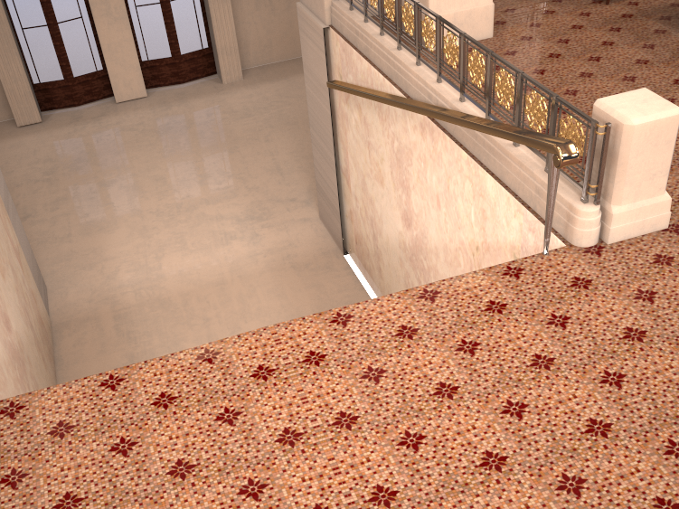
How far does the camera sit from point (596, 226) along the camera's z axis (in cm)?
514

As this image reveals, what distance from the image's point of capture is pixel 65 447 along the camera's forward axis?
406cm

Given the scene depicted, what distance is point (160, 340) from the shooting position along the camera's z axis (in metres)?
9.57

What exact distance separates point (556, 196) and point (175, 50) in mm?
12104

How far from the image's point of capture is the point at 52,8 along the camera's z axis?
48.8ft

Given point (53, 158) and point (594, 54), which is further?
point (53, 158)

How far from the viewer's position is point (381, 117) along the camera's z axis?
26.9 feet

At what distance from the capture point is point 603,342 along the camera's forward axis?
174 inches

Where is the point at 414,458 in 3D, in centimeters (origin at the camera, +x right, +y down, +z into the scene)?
(37, 99, 381)

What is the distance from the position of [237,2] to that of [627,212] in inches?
491

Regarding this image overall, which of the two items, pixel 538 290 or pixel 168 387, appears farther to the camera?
pixel 538 290

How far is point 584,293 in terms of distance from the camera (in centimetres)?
480

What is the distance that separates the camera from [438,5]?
8.09 meters

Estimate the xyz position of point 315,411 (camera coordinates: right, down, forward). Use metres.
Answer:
(-0.12, 0.83, 4.14)

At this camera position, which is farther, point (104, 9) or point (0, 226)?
point (104, 9)

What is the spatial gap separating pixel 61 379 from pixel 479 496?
6762 mm

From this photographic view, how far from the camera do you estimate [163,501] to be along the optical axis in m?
3.70

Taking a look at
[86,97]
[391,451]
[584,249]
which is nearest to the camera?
[391,451]

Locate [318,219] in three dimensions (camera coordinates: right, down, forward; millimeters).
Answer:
(-302, -494, 11619)

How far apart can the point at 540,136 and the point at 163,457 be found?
290cm

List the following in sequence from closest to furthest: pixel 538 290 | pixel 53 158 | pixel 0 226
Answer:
pixel 538 290
pixel 0 226
pixel 53 158

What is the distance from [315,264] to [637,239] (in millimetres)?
5872

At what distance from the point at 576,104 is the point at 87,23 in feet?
36.3
